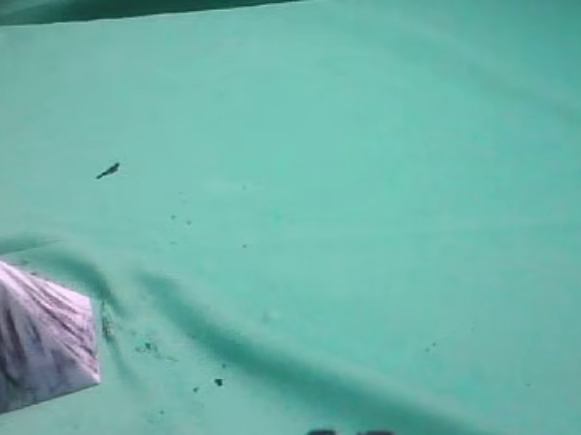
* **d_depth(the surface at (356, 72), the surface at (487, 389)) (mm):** 250
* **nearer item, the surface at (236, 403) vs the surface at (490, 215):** surface at (236, 403)
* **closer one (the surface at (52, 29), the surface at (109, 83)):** surface at (109, 83)
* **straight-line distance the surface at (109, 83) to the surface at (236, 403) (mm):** 348
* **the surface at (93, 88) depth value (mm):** 588
